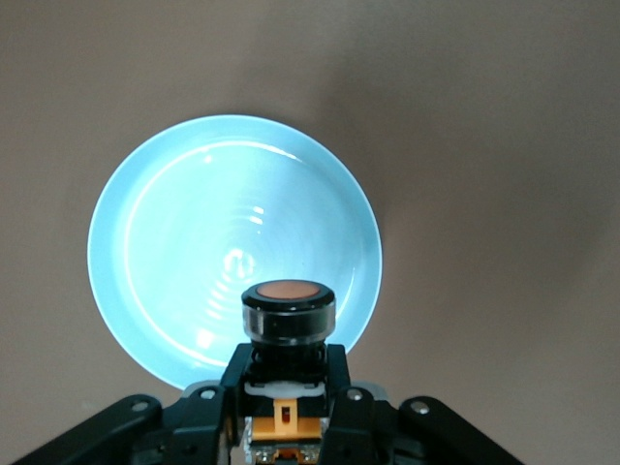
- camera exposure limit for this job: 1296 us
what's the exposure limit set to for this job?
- The exposure limit is 1296 us.
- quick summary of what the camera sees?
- A shiny light blue plate or shallow bowl on a plain greyish-brown surface, with a black gripper in front holding a round black and silver part with an orange-brown top.
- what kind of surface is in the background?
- It's a plain, smooth greyish-brown surface with soft shadows on it.
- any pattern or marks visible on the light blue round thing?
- It has faint concentric rings and some bright glare spots on its shiny surface.
- For the log: distance between the point at (287,311) and the blue plate at (175,242)? Use a full sentence.
- As the crow flies, the point at (287,311) to the blue plate at (175,242) is 5.6 inches.
